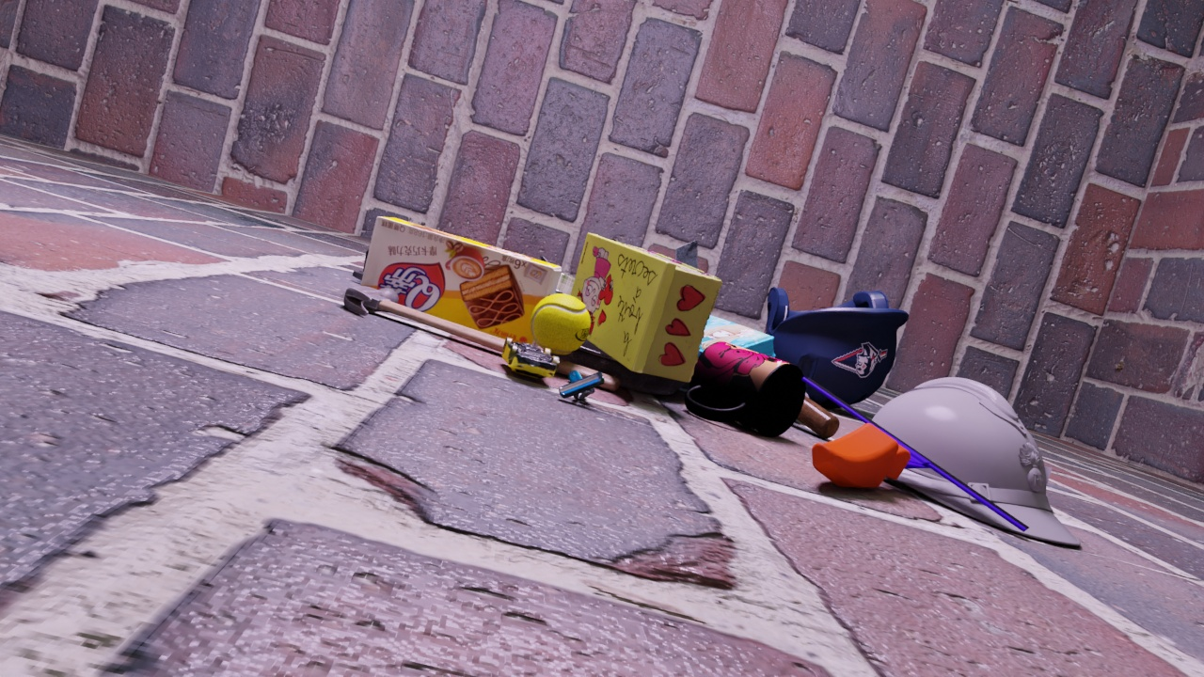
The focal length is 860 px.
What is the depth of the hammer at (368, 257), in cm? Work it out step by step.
Opposite edges: (353, 276), (545, 259)
Physical size parallel to the image plane ~ 32.2 cm
Apparent size = sqrt((545 - 353)**2 + (276 - 259)**2) = 193 px
Distance from the camera = focal length * physical size / apparent size = 860 * 32.2 / 193 = 143.5 cm
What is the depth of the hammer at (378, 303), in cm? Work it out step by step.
Opposite edges: (343, 298), (619, 381)
Physical size parallel to the image plane ~ 32.1 cm
Apparent size = sqrt((619 - 343)**2 + (381 - 298)**2) = 288 px
Distance from the camera = focal length * physical size / apparent size = 860 * 32.1 / 288 = 95.9 cm
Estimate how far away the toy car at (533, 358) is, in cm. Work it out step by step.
Opposite edges: (502, 353), (557, 365)
Physical size parallel to the image plane ~ 5.6 cm
Apparent size = sqrt((557 - 502)**2 + (365 - 353)**2) = 56 px
Distance from the camera = focal length * physical size / apparent size = 860 * 5.6 / 56 = 86.0 cm
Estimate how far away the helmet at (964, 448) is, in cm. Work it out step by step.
Opposite edges: (874, 413), (1079, 545)
Physical size parallel to the image plane ~ 25.0 cm
Apparent size = sqrt((1079 - 874)**2 + (545 - 413)**2) = 244 px
Distance from the camera = focal length * physical size / apparent size = 860 * 25.0 / 244 = 88.1 cm
